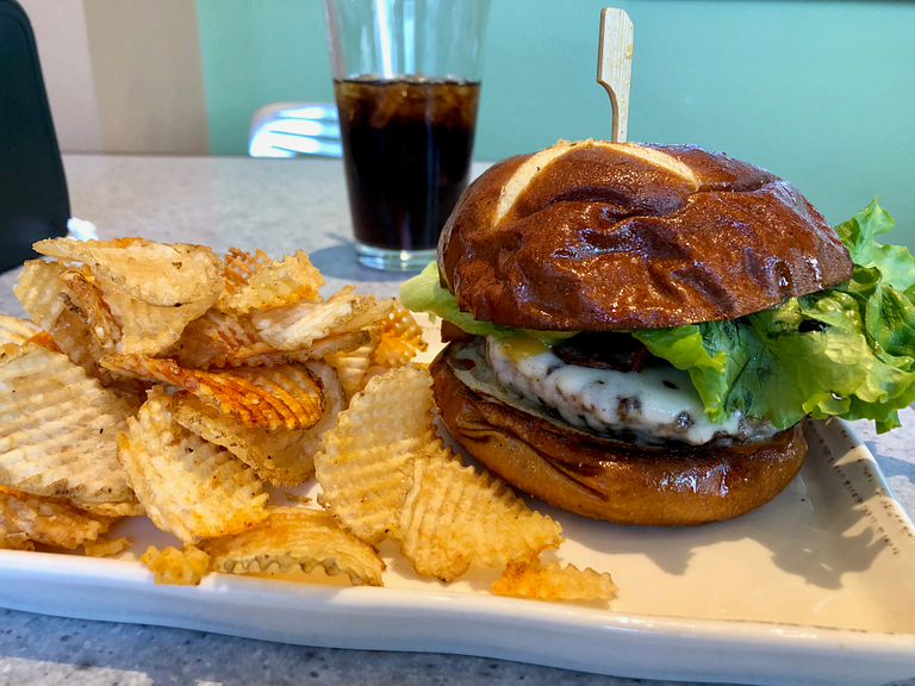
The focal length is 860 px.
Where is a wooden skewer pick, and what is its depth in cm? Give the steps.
Pixel: (616, 66)
Edge pixels: (612, 7), (620, 142)
Apparent size = √((620 − 612)² + (142 − 7)²) = 135 px
Real size ≈ 4.3 cm
Depth = focal length × real size / apparent size = 860 × 4.3 / 135 = 27.4 cm
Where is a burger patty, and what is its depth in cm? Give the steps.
Pixel: (617, 397)
Edge pixels: (486, 361), (772, 435)
Apparent size = √((772 − 486)² + (435 − 361)²) = 295 px
Real size ≈ 8.0 cm
Depth = focal length × real size / apparent size = 860 × 8.0 / 295 = 23.3 cm
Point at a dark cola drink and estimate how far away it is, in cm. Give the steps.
Pixel: (405, 156)
Edge pixels: (394, 249), (414, 78)
Apparent size = √((414 − 394)² + (249 − 78)²) = 172 px
Real size ≈ 8.3 cm
Depth = focal length × real size / apparent size = 860 × 8.3 / 172 = 41.5 cm
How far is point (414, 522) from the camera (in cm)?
21.3
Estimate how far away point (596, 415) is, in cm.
23.2
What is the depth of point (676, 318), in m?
0.210
